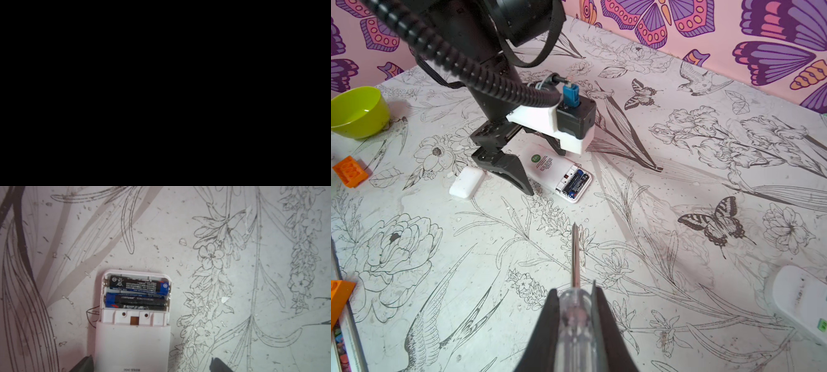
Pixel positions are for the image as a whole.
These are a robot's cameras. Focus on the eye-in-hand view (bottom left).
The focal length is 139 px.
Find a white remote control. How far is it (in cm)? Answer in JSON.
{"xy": [132, 358], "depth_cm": 9.8}
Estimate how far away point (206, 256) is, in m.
0.116
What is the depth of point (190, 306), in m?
0.117
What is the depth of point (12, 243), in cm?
10.5
